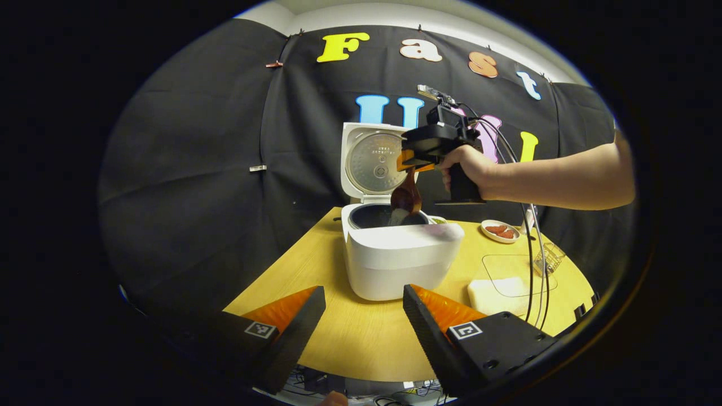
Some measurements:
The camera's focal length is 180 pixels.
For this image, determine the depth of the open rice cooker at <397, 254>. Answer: 28.3 centimeters.
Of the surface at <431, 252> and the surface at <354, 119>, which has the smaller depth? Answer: The surface at <431, 252>.
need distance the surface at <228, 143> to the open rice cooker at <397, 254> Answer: 84.2 centimeters.
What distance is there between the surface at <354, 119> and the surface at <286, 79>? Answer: 50.7 centimeters.
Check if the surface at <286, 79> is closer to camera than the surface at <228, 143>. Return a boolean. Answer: False
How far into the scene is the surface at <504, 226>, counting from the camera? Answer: 68.1 centimeters.
